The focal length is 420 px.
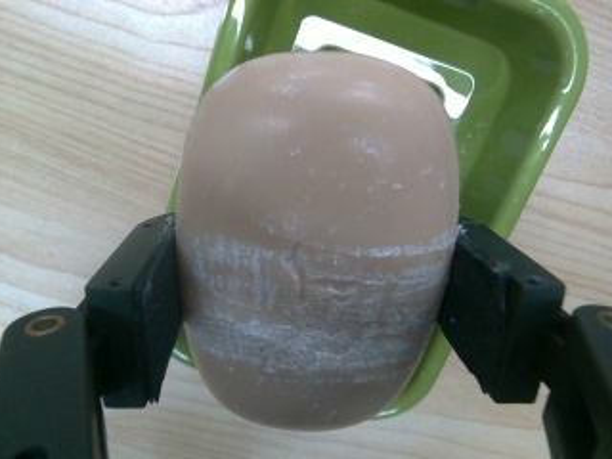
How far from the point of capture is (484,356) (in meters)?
0.08

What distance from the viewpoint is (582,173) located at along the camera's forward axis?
152 millimetres

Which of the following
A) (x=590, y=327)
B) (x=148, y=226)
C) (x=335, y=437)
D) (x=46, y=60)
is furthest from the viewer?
(x=335, y=437)

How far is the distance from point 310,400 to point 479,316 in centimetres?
3.7

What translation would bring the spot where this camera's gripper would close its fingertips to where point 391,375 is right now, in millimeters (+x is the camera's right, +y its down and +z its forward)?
(15, 23, -27)

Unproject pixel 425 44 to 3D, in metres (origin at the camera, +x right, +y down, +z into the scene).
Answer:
(0.037, -0.058, 0.132)

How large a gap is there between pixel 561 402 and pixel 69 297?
0.523ft

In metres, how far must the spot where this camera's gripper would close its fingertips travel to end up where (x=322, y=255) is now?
0.04

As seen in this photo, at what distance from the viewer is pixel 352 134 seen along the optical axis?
6.8 cm

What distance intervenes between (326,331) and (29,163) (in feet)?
0.43

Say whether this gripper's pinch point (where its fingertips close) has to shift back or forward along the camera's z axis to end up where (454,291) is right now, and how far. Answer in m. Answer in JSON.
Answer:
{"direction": "back", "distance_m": 0.024}

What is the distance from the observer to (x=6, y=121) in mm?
140

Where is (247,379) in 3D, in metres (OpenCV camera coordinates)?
(-0.012, 0.030, 0.083)

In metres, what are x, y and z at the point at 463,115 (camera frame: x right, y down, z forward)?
(0.051, -0.037, 0.138)

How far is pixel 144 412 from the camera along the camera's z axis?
16.8cm

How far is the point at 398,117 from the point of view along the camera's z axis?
0.07 metres

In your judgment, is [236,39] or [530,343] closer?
[530,343]

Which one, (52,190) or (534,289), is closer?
(534,289)

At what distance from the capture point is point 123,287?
65 millimetres

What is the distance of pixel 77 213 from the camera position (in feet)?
0.49

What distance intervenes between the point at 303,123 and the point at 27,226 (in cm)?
13.4

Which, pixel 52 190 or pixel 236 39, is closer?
pixel 236 39

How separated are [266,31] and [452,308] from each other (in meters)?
0.10

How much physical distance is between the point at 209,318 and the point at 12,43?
12.6cm

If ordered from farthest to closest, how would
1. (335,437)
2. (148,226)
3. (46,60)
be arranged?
(335,437), (46,60), (148,226)

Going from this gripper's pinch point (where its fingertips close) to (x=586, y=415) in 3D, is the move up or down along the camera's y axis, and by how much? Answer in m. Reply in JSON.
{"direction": "down", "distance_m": 0.022}

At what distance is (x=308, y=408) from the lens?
0.09 metres
